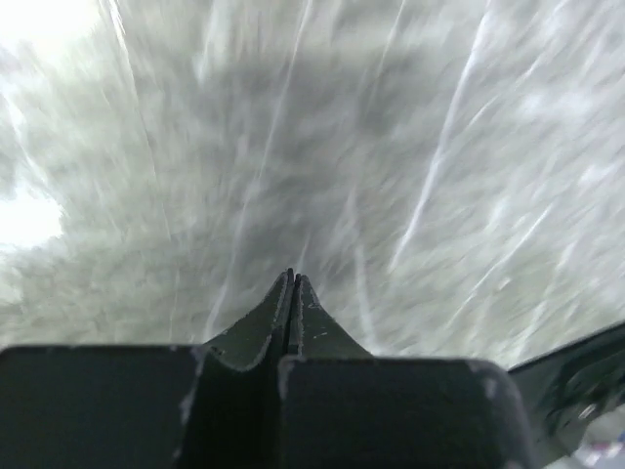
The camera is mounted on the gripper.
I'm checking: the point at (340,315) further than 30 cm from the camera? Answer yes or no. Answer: No
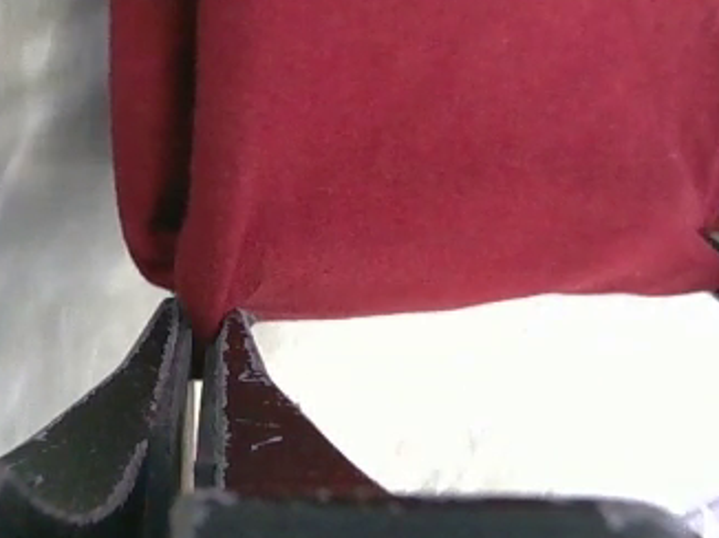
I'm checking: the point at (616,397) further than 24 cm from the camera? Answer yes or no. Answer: Yes
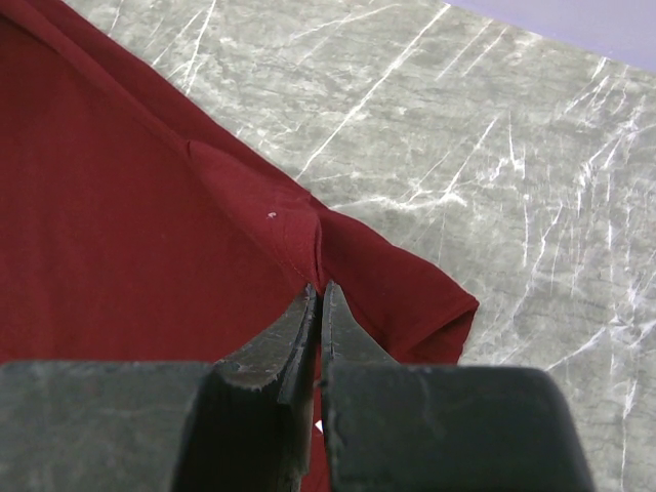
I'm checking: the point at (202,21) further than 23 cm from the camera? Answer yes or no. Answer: Yes
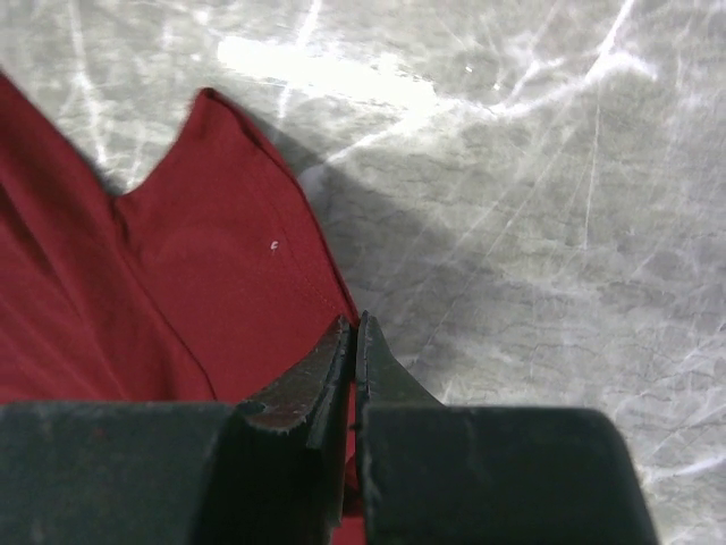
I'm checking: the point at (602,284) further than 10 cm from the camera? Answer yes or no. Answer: Yes
